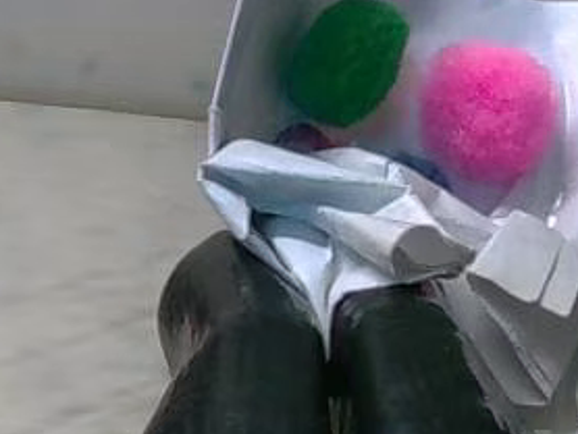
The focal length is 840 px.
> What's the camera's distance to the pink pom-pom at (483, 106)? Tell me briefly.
Approximately 137 millimetres.
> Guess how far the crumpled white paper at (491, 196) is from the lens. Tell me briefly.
Depth: 135 millimetres.
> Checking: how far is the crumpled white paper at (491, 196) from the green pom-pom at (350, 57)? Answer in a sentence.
That's roughly 32 millimetres.
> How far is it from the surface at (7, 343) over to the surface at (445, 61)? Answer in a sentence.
I'd say 717 millimetres.
